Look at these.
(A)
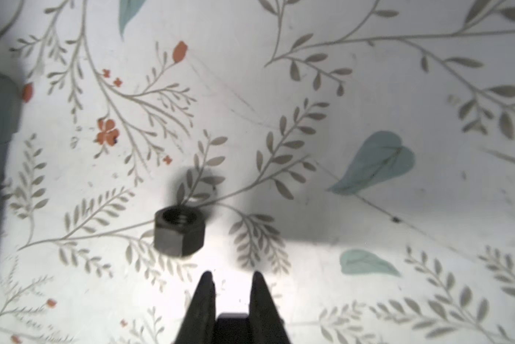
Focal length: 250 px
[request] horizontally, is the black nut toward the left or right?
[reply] left
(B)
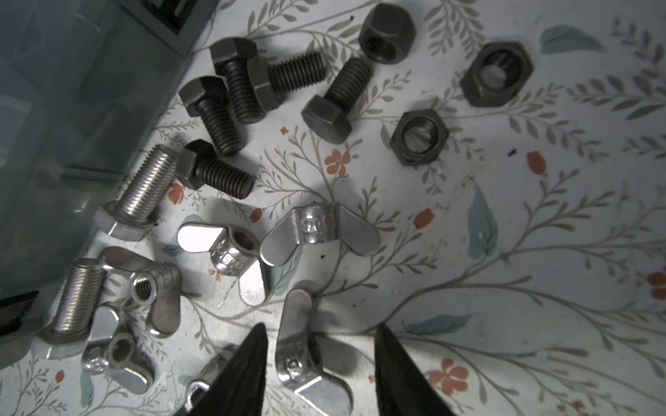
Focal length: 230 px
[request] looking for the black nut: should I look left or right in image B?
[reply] right
